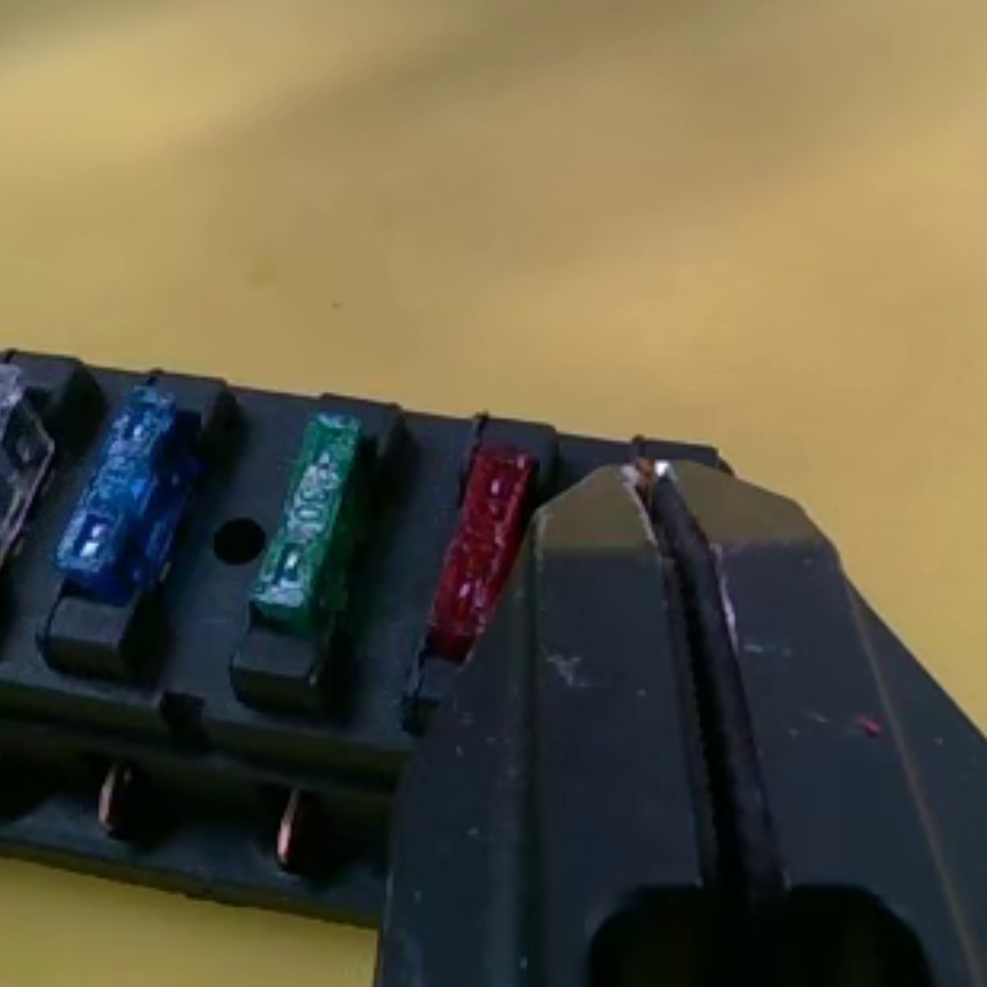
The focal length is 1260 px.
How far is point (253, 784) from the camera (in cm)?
11.7
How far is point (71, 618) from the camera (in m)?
0.115
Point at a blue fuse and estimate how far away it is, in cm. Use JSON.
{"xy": [119, 535], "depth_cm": 11.7}
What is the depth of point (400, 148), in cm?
18.1
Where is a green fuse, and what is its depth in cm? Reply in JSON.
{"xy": [301, 573], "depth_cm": 11.5}
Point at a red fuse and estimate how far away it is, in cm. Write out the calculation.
Pixel: (503, 471)
Endpoints: (450, 659), (511, 450)
Size in pixels = sqrt((511 - 450)^2 + (659 - 450)^2) = 218 px
True size: about 2.1 cm
Distance from the camera = focal length * true size / size in pixels = 1260 * 2.1 / 218 = 12.1 cm
